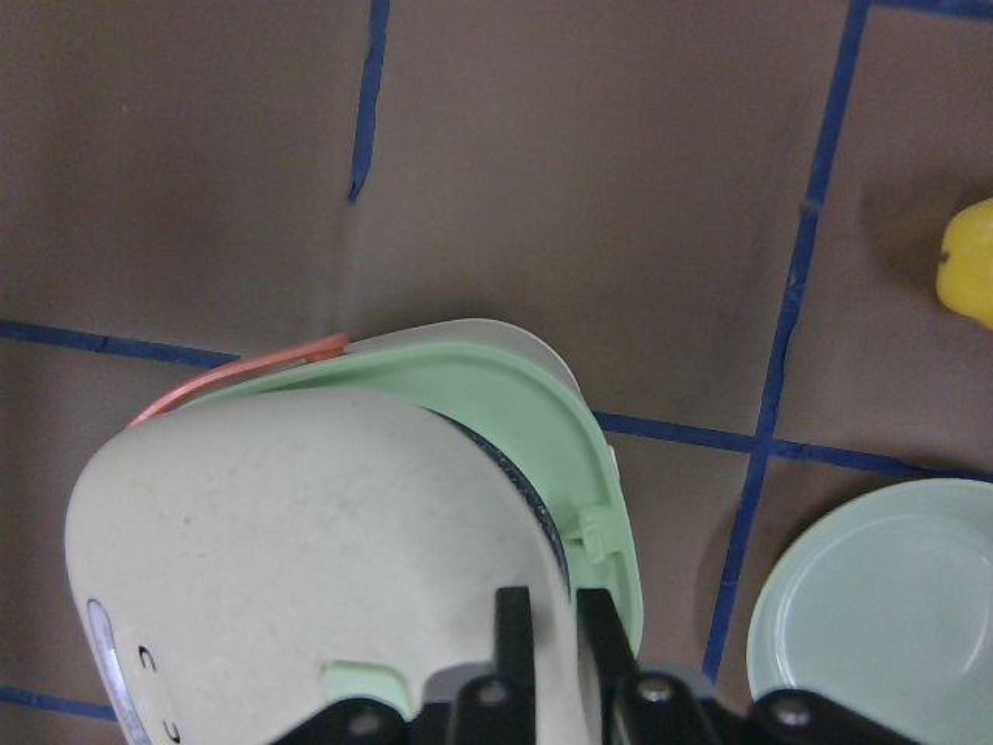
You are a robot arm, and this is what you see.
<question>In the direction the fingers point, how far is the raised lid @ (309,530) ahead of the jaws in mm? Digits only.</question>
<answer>35</answer>
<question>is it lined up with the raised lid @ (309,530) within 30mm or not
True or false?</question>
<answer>False.</answer>
